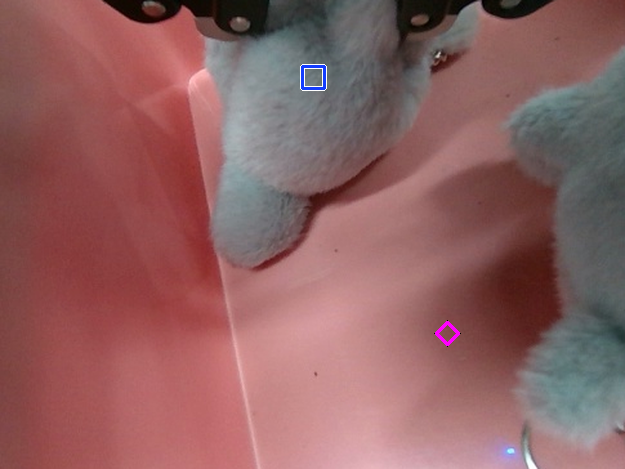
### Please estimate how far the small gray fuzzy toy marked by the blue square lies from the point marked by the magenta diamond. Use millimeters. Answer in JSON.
{"estimate_mm": 79}

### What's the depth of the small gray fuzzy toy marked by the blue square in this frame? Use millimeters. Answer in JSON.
{"estimate_mm": 127}

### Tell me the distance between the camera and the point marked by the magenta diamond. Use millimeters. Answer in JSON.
{"estimate_mm": 142}

